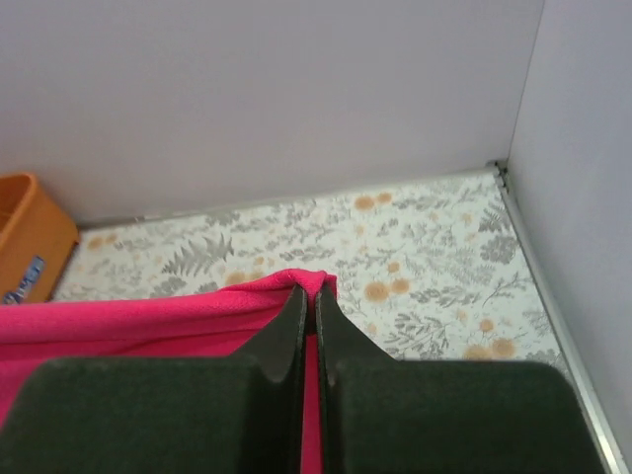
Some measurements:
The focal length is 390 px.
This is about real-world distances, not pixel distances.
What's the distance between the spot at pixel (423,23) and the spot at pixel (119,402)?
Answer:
65 cm.
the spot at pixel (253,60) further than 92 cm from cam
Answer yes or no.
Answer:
No.
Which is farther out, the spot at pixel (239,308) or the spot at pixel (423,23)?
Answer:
The spot at pixel (423,23).
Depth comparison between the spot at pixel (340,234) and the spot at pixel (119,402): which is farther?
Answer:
The spot at pixel (340,234).
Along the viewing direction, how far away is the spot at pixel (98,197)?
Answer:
86 cm.
